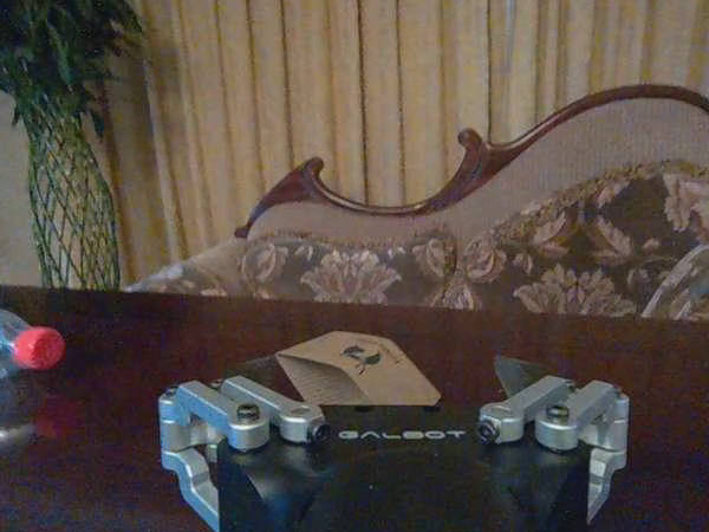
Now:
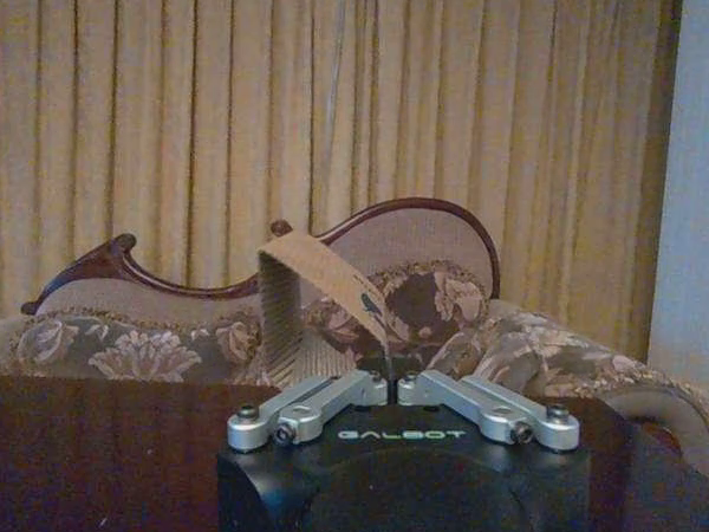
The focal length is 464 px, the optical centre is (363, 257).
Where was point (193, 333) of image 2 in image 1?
[390, 252]
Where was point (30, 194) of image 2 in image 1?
[222, 128]
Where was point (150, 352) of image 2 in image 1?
[353, 271]
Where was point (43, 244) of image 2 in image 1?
[237, 174]
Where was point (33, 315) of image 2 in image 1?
[246, 238]
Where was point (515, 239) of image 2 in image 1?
out of view
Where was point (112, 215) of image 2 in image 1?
[292, 141]
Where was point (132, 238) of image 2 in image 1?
[320, 161]
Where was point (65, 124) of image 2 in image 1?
[244, 56]
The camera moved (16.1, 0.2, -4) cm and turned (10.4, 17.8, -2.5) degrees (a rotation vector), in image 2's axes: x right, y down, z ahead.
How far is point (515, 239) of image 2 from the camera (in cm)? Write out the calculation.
Same point in image 1: out of view, so can't triangulate
Estimated depth ~ 226.3 cm
